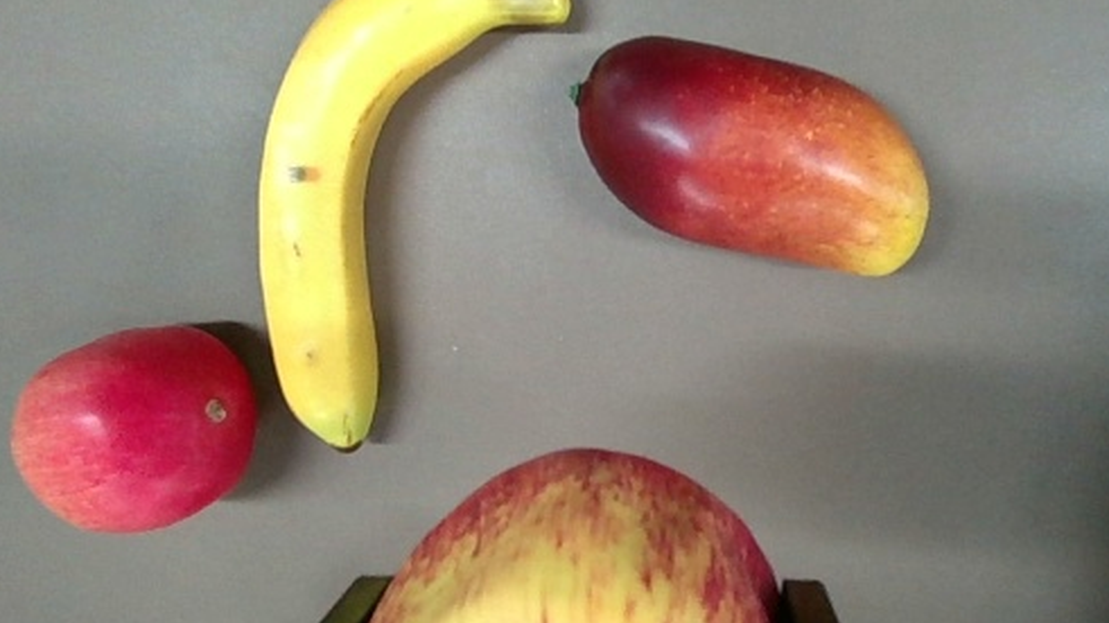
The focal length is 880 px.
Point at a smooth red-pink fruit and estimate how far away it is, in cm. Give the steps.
Pixel: (136, 425)
Edges: (98, 339), (177, 522)
Span in pixels = √((177 - 98)² + (522 - 339)²) = 199 px
Real span ≈ 7.1 cm
Distance from the camera = focal length · real span / span in pixels = 880 · 7.1 / 199 = 31.4 cm
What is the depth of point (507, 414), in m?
0.348
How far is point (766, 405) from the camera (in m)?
0.336
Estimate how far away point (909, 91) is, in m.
0.312
